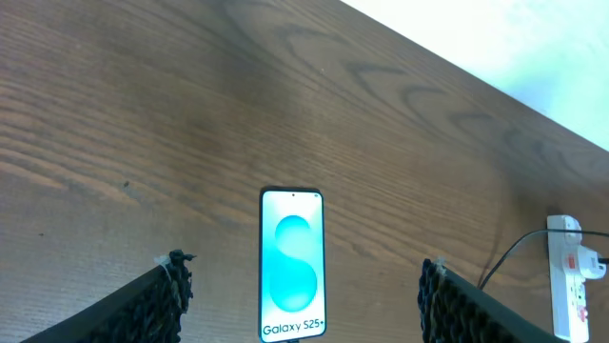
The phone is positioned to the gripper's left.
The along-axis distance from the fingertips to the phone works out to 19.7 centimeters.
